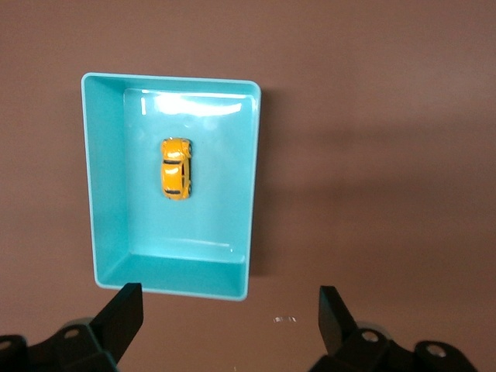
(1) Needed: the hand-frame displacement taking the fingertips to the yellow beetle car.
Solution: The end effector reaches the yellow beetle car with its fingertips after moving 11.0 cm to the left, 9.8 cm up and 33.1 cm forward.
(2) In the left-right direction, how far is the turquoise rectangular plastic bin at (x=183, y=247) from the fingers?
Solution: The side offset from the fingertips to the turquoise rectangular plastic bin works out to 11.5 cm to the left.
(3) Moving forward 30 cm along where it's aimed, does the hand stay short of the turquoise rectangular plastic bin? Reply YES or NO.
Solution: YES
